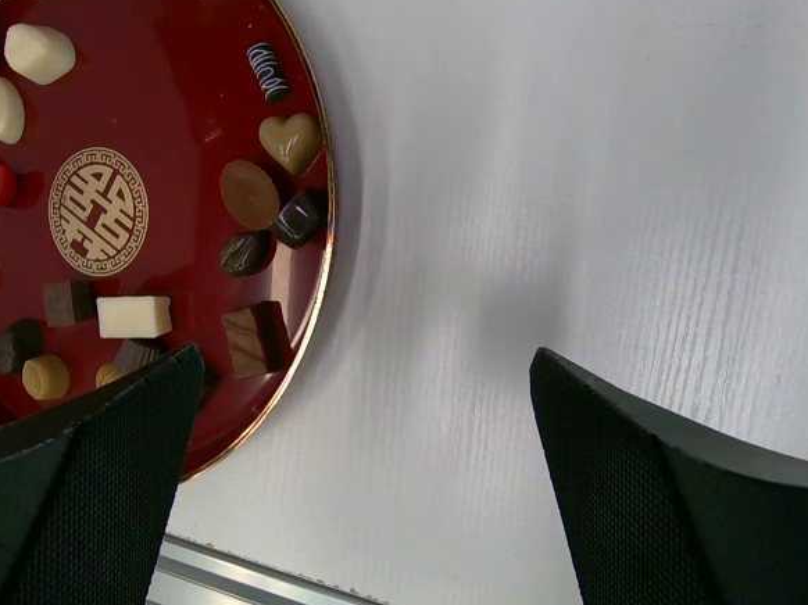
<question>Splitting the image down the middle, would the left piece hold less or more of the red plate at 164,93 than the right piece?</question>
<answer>more</answer>
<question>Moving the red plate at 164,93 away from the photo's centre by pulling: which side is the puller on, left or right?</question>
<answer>left</answer>
